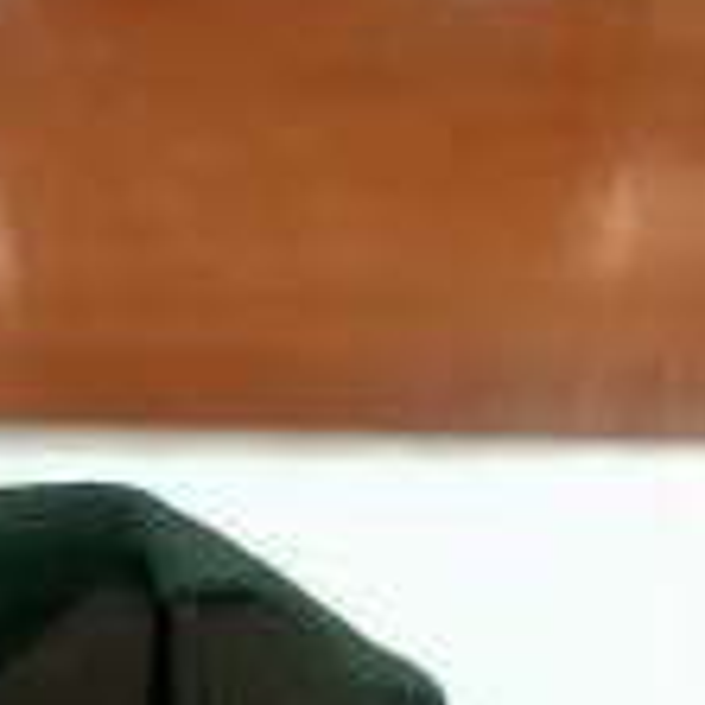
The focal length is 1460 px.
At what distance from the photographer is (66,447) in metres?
0.76

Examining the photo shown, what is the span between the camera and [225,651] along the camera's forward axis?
0.521 feet

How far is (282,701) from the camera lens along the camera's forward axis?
145mm

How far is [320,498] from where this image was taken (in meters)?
0.74

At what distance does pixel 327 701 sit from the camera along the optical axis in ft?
0.48

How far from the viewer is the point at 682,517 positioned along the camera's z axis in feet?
2.42

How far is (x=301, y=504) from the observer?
0.74 meters

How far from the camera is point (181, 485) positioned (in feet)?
2.45

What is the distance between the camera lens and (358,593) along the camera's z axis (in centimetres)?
70.6
